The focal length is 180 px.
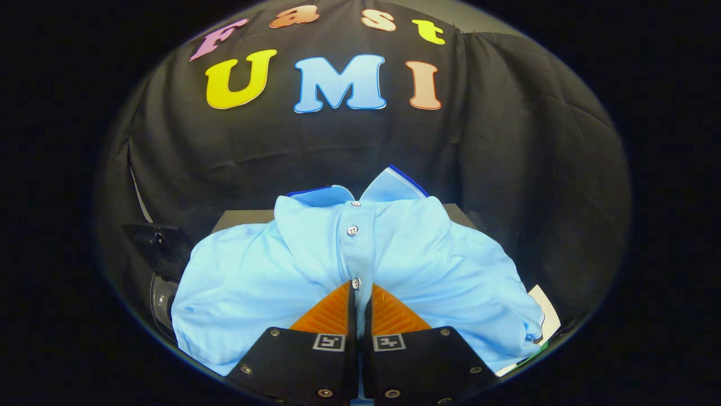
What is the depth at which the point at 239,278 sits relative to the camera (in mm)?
135

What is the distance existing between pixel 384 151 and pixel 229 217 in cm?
65.8

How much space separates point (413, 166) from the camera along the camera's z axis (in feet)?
2.653

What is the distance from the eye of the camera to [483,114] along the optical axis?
0.590 meters

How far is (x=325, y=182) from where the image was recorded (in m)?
0.763

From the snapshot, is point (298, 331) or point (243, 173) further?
point (243, 173)

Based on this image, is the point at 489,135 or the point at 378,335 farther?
the point at 489,135

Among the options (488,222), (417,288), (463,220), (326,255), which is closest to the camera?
(417,288)

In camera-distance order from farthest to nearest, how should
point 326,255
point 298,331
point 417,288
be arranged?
point 326,255
point 417,288
point 298,331

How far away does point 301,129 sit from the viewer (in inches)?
24.24

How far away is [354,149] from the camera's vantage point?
70.8 cm

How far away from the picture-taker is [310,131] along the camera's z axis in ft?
2.065

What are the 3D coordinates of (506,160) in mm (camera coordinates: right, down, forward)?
(597, -243, 577)

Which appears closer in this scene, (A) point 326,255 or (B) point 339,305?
(B) point 339,305

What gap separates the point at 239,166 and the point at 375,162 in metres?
0.579

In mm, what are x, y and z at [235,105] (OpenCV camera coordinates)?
(-500, -469, 460)

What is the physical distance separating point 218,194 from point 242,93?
1.638 ft

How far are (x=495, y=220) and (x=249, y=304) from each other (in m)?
0.896

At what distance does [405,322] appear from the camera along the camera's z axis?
0.085m

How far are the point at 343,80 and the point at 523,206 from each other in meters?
0.923

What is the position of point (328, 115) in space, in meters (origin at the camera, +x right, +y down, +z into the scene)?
(-0.140, -0.418, 0.608)

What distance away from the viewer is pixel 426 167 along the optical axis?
0.823m

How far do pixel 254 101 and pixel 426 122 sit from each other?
0.728m
